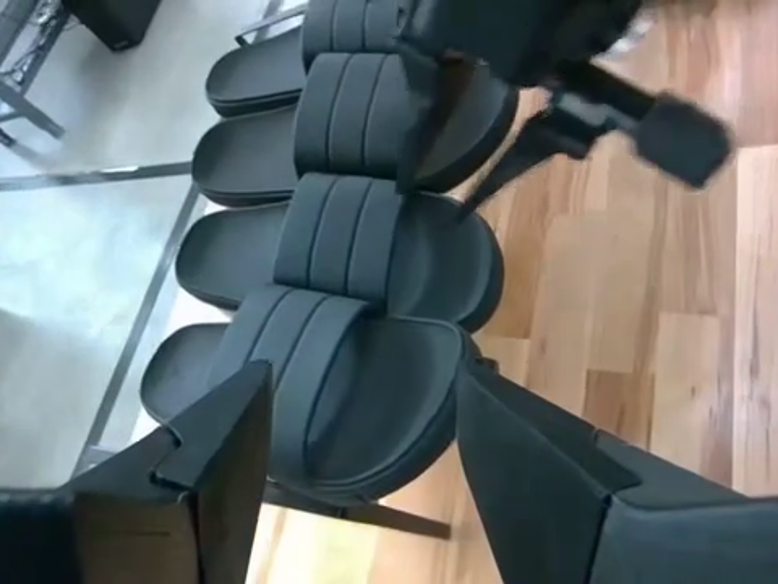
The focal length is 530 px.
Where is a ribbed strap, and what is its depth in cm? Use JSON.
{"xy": [333, 260], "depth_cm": 30.1}
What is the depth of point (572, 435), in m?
0.072
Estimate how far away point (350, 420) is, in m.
0.263
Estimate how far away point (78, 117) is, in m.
3.109
